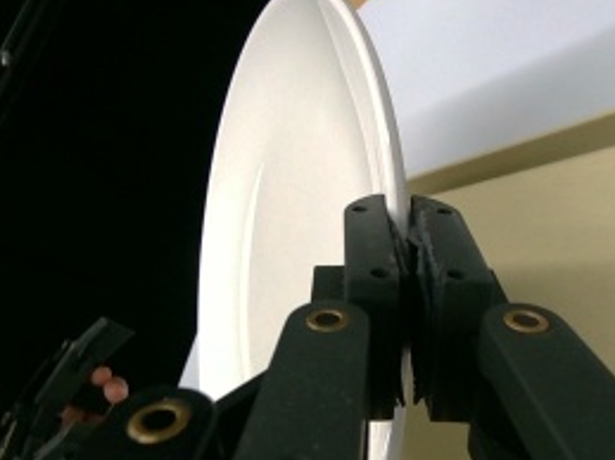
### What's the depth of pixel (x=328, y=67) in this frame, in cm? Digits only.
18.1

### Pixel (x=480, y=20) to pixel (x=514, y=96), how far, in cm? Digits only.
8.1

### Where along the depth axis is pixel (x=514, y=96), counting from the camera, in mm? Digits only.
256

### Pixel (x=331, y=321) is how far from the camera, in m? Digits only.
0.071

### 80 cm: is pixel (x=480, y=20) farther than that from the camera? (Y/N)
N

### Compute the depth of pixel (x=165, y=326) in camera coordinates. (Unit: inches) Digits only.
45.5

